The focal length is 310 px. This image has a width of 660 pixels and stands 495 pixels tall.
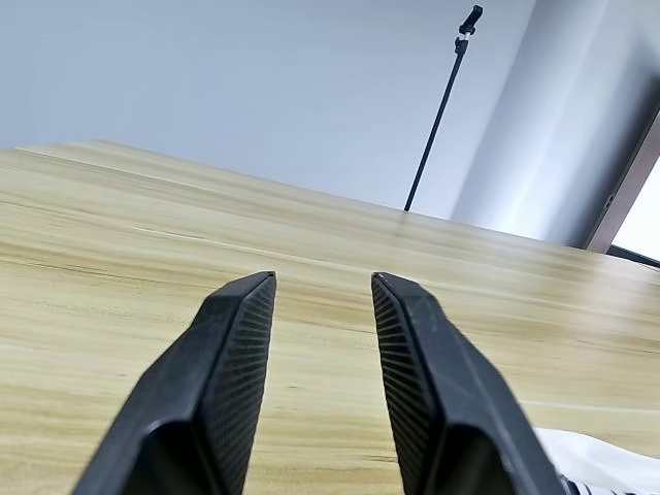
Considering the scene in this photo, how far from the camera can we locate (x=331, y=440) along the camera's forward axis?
161 millimetres

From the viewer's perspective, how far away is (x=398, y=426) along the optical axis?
0.234 feet

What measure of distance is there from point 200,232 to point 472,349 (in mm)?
370

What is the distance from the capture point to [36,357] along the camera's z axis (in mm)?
165

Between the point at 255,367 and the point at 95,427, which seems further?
the point at 95,427

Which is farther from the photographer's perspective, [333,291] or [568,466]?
[333,291]

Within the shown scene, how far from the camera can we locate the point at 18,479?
0.373ft

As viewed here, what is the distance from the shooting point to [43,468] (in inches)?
4.72

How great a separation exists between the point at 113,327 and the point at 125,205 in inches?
10.36

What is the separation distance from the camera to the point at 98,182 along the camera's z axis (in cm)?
46.2

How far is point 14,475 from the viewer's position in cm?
11.4

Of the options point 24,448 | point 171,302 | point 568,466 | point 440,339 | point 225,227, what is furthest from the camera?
point 225,227

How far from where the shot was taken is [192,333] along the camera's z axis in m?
0.06

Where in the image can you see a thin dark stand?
[444,102]

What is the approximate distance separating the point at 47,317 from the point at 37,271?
0.205 ft

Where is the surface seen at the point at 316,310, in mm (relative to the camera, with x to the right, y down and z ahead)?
(-14, 40, 276)

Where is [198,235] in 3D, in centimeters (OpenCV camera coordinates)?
(-15.6, -3.5, 36.5)

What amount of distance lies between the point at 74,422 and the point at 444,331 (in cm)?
16.8
